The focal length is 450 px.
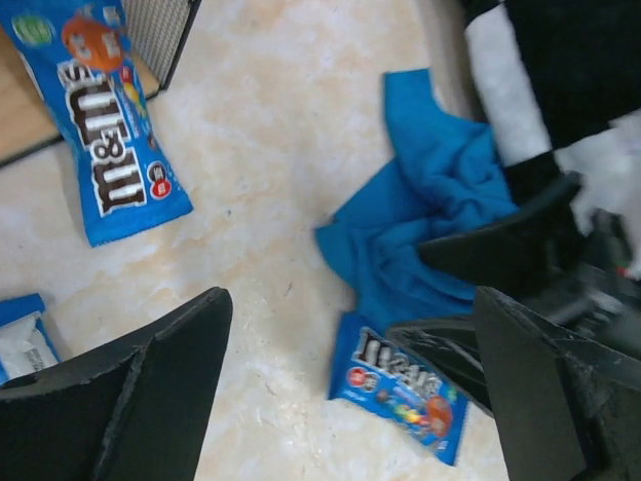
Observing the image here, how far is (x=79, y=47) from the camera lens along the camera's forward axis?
243 millimetres

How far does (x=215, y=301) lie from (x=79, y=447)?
65mm

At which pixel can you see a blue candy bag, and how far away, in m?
(104, 146), 0.252 m

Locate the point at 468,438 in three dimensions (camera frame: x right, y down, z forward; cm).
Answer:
(13.0, 17.3, 37.8)

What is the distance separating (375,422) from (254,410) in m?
0.099

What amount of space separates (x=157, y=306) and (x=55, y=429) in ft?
0.743

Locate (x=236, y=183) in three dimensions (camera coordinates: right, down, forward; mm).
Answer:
(-59, -41, 321)

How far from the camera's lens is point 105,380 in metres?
0.077

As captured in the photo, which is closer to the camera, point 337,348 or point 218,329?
point 218,329

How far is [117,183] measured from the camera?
0.855 feet

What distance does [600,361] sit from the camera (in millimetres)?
81

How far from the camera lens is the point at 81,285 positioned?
0.863 ft

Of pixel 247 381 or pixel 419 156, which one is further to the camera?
pixel 419 156

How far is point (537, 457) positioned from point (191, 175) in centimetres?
26.7

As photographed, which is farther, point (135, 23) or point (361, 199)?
point (361, 199)

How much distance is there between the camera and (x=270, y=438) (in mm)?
298

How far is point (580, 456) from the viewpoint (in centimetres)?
7.7

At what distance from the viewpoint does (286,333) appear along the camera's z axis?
31.7 centimetres
